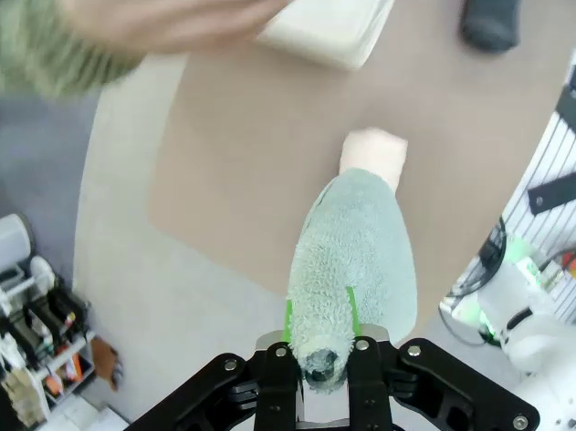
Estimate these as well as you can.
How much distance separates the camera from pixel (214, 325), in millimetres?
The depth is 1872 mm.
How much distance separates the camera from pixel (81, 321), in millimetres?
The depth is 2165 mm.
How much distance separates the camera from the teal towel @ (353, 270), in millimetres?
The depth is 156 mm.
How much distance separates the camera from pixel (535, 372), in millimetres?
The depth is 392 mm.
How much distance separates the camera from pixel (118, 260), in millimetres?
The depth is 1938 mm.
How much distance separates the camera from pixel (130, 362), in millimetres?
The depth is 2284 mm.
